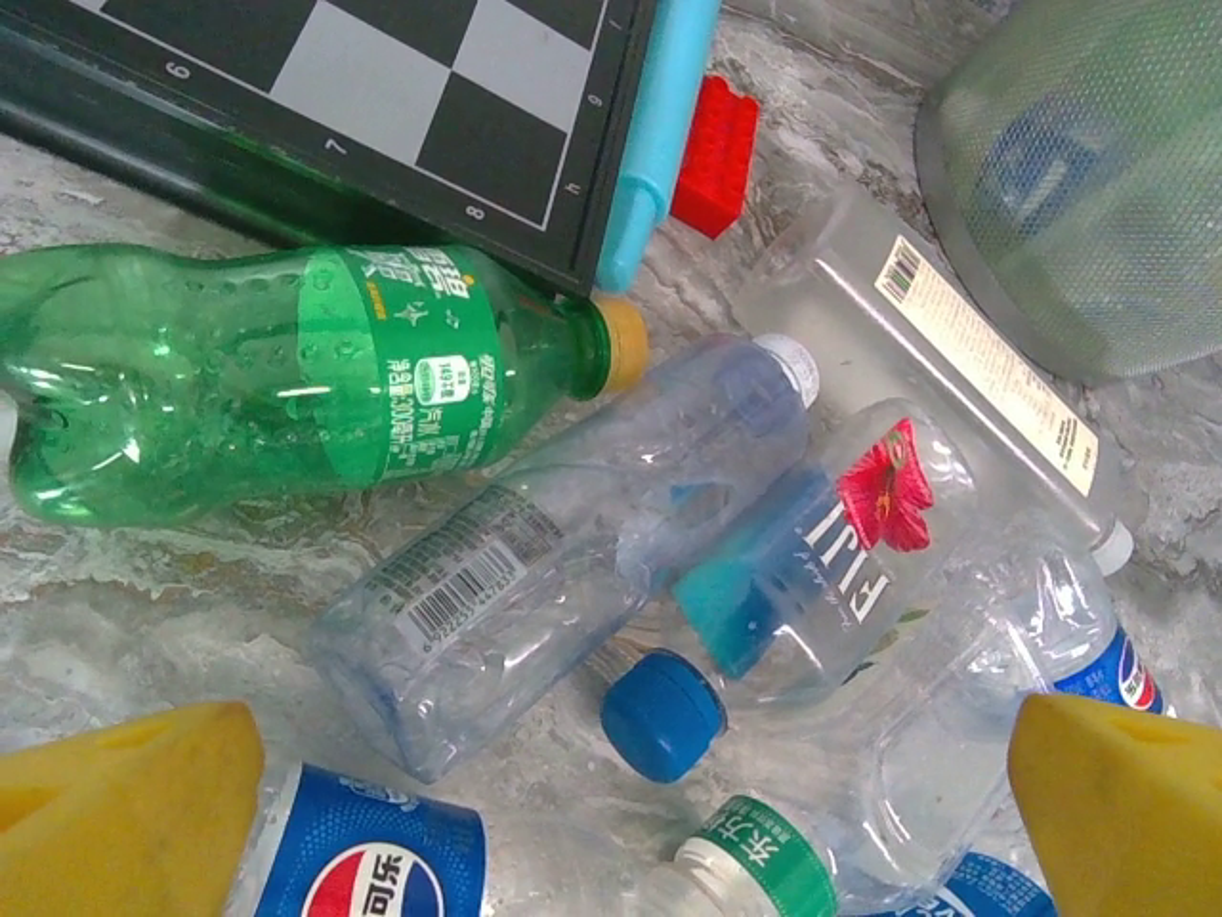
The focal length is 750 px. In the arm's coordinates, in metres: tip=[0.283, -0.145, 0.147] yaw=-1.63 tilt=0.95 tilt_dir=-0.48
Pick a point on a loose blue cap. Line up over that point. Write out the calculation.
Loose blue cap: pixel (663, 717)
Where the gripper would land: (430, 749)
Gap right in the picture ~ 0.061 m
Gap up in the picture ~ 0.009 m
Picture right, in the arm's axes = (cos(yaw), sin(yaw)) = (cos(-1.63), sin(-1.63)) = (-0.059, -0.998)
Picture up, in the arm's axes = (-sin(yaw), cos(yaw)) = (0.998, -0.059)
Move = gap right * picture right + gap up * picture up = 0.061 * (-0.059, -0.998) + 0.009 * (0.998, -0.059) = (0.005, -0.061) m
Target = tip + move = (0.283, -0.145) + (0.005, -0.061) = (0.288, -0.206) m
Distance to move = sqrt(0.005**2 + (-0.061)**2) = 0.061 m
Already lined up (within 0.02 m)? 0.061 >= 0.02, so no
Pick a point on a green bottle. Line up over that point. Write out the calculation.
Green bottle: pixel (289, 383)
Where the gripper would land: (430, 749)
Gap right in the picture ~ -0.043 m
Gap up in the picture ~ 0.072 m
Picture right, in the arm's axes = (cos(yaw), sin(yaw)) = (cos(-1.63), sin(-1.63)) = (-0.059, -0.998)
Picture up, in the arm's axes = (-sin(yaw), cos(yaw)) = (0.998, -0.059)
Move = gap right * picture right + gap up * picture up = -0.043 * (-0.059, -0.998) + 0.072 * (0.998, -0.059) = (0.074, 0.039) m
Target = tip + move = (0.283, -0.145) + (0.074, 0.039) = (0.357, -0.106) m
Distance to move = sqrt(0.074**2 + 0.039**2) = 0.084 m
Already lined up (within 0.02 m)? 0.084 >= 0.02, so no
